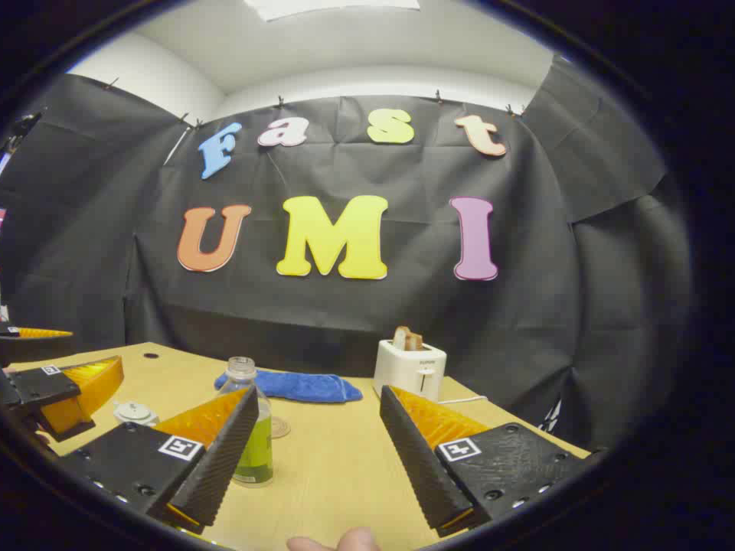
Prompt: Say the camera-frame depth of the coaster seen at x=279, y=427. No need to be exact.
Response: 35 centimeters

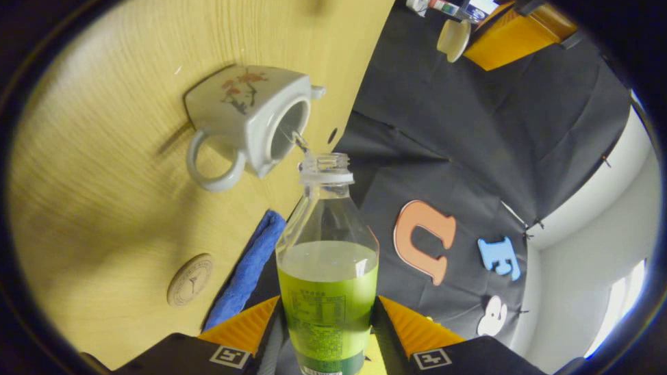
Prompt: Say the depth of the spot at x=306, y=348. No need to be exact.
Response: 10 centimeters

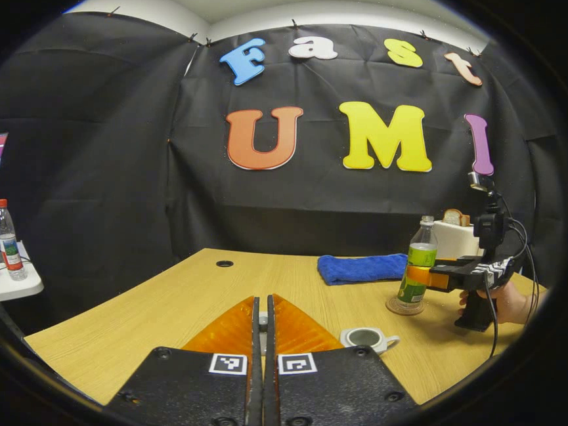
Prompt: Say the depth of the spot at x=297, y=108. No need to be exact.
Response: 74 centimeters

